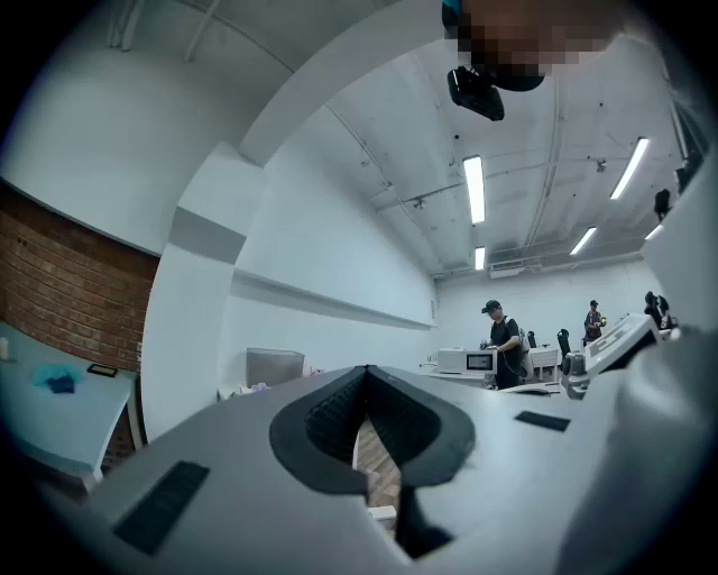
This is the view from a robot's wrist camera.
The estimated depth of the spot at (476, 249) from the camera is 299.9 cm.
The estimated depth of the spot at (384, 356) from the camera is 245.9 cm.
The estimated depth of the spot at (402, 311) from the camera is 279.6 cm.
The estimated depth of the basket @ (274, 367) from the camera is 86.8 cm.
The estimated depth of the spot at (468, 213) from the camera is 249.0 cm.
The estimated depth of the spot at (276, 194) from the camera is 113.5 cm.
